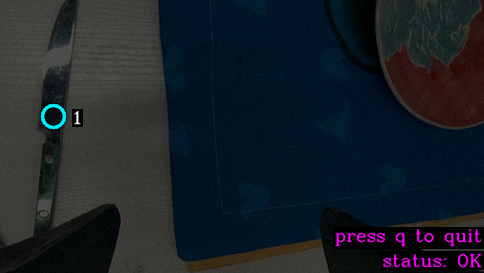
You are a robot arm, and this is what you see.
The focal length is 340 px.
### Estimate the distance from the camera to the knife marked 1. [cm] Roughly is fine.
26

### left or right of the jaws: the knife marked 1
left

